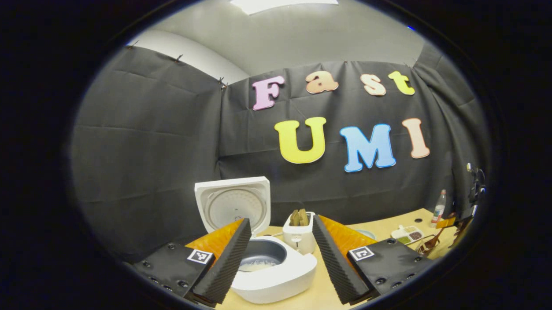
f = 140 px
- Distance of point (235,140) from the lens?
- 116.1 cm
- What is the Euclidean distance between point (294,93) and point (235,140)?
- 66.4 cm
- What's the camera depth reading for point (292,71)?
- 106.0 cm
- Please give distance of point (279,129) from point (228,160).
- 52.6 cm
